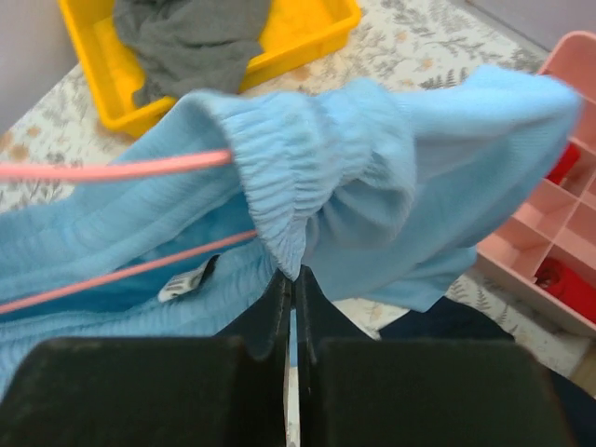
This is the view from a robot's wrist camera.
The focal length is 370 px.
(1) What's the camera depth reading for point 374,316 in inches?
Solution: 18.1 inches
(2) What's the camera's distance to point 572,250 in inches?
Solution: 17.7 inches
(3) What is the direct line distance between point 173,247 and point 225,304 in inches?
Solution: 1.6 inches
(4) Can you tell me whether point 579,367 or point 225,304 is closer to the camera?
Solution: point 225,304
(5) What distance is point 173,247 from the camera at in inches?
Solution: 7.3 inches
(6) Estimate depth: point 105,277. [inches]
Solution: 7.3 inches
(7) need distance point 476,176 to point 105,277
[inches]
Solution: 7.6 inches
